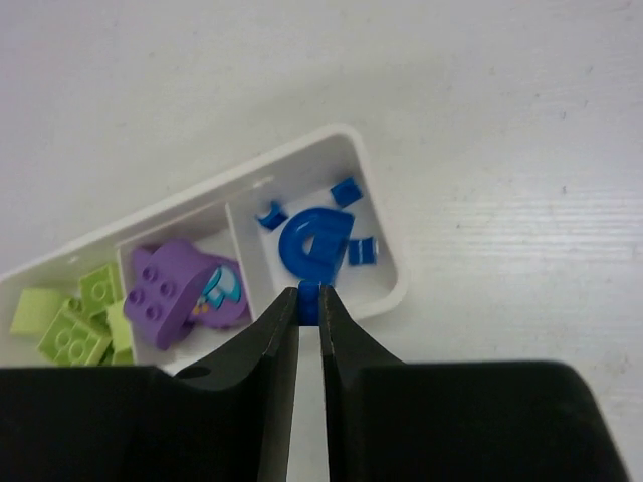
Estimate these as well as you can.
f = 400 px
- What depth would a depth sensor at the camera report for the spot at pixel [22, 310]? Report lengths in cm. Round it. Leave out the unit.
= 27
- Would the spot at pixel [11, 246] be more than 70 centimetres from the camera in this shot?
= no
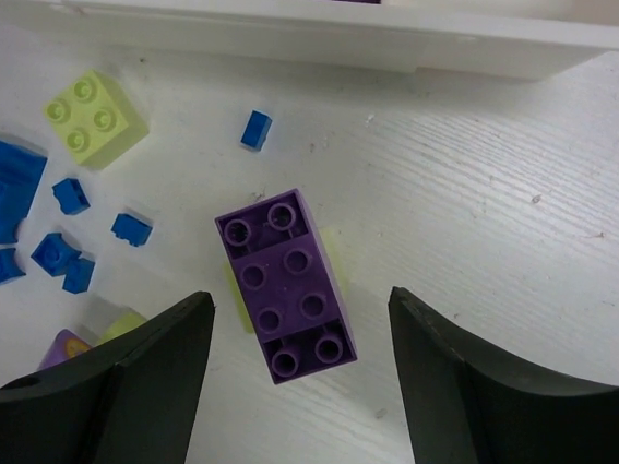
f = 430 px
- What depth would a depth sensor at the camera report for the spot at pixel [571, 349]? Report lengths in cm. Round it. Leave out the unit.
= 19
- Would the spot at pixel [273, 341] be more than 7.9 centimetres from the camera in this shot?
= yes
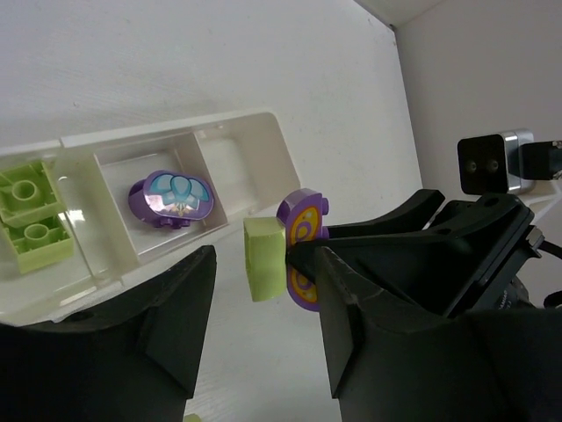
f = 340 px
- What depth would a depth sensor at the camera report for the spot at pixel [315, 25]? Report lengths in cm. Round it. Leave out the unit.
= 54
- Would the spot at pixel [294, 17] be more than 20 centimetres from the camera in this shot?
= yes
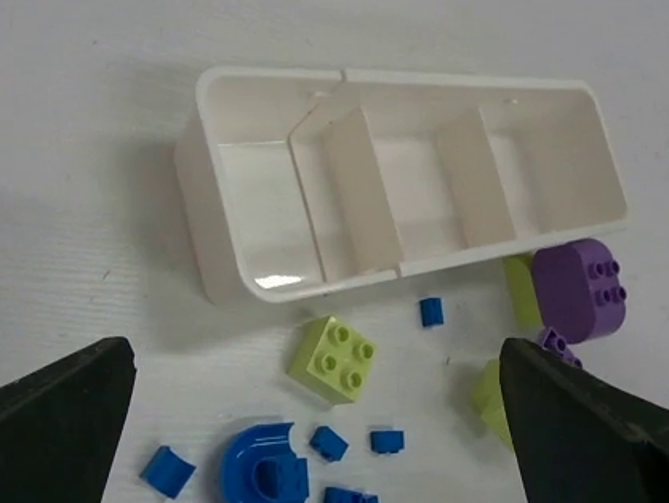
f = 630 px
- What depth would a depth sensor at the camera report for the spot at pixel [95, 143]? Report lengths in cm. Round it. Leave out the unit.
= 28
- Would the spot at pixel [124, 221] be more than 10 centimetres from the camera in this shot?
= yes
